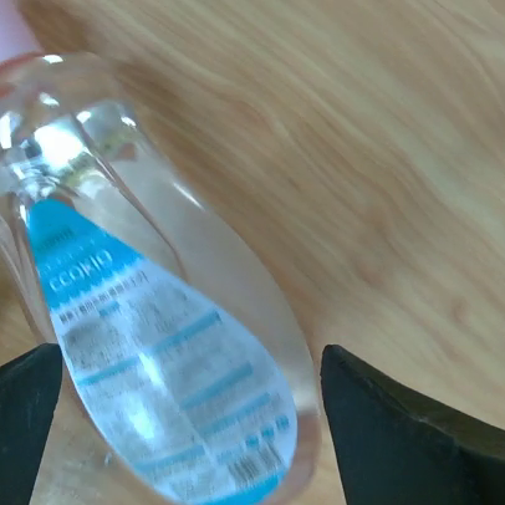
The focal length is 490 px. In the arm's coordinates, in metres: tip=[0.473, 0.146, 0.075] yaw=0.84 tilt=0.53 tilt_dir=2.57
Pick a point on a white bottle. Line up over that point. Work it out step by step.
White bottle: pixel (179, 336)
Spot straight below the gripper: (190, 353)
Error right in the picture ≈ -0.003 m
Error up in the picture ≈ 0.006 m
Picture right, in the arm's axes = (cos(yaw), sin(yaw)) = (cos(0.84), sin(0.84)) = (0.667, 0.745)
Picture up, in the arm's axes = (-sin(yaw), cos(yaw)) = (-0.745, 0.667)
Move = error right · picture right + error up · picture up = -0.003 · (0.667, 0.745) + 0.006 · (-0.745, 0.667) = (-0.006, 0.002) m
Goal = tip + move = (0.473, 0.146) + (-0.006, 0.002) = (0.467, 0.148) m
Distance to move = √((-0.006)² + 0.002²) = 0.006 m
Lined up before the move (within 0.02 m)? 0.006 < 0.02, so yes
